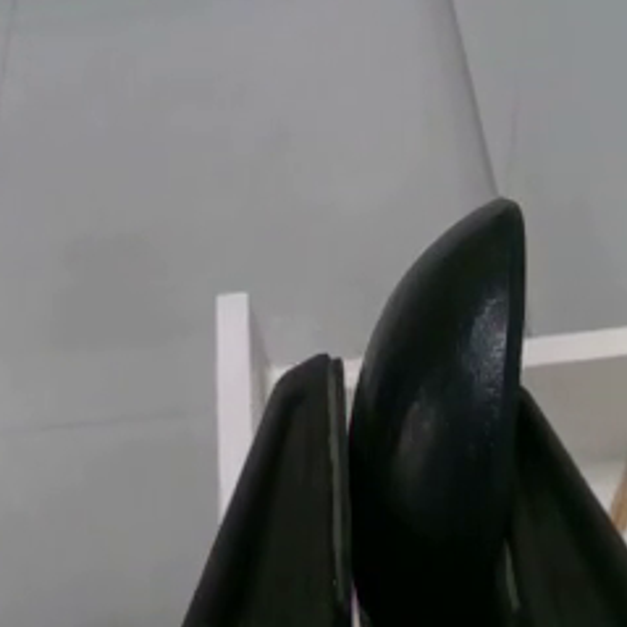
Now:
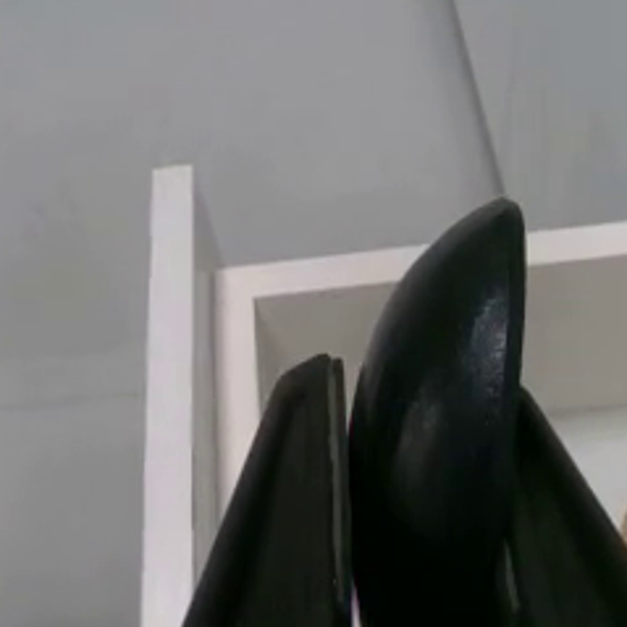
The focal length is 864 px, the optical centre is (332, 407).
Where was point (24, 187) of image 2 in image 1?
[66, 217]
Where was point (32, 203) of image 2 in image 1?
[74, 232]
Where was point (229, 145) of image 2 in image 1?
[254, 177]
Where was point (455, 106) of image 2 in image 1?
[462, 138]
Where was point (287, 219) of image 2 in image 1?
[308, 248]
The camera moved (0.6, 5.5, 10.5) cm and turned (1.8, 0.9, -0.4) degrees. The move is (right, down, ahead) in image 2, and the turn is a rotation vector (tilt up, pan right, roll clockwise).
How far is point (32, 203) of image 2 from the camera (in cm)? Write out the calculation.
Same point in image 1: (74, 232)
Lens distortion: small
Without the rotation = (74, 232) rotated by (-1.8, -0.9, 0.4) degrees = (62, 257)
Disparity in y = 257 − 203 = 54 px
Pixels from centre = 257 − 407 = -150 px
Depth = (focal length × move down − pixels from centre × move ahead) ÷ disparity = (864 × 5.5 − (-150) × 10.5) ÷ 54 = (4752 − (-1575)) ÷ 54 = 6327 ÷ 54 = 117.2 cm
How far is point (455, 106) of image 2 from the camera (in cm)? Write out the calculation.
Same point in image 1: (462, 138)
Lens distortion: small
Without the rotation = (462, 138) rotated by (-1.8, -0.9, 0.4) degrees = (449, 169)
Disparity in y = 169 − 106 = 63 px
Pixels from centre = 169 − 407 = -238 px
Depth = (focal length × move down − pixels from centre × move ahead) ÷ disparity = (864 × 5.5 − (-238) × 10.5) ÷ 63 = (4752 − (-2499)) ÷ 63 = 7251 ÷ 63 = 115.1 cm
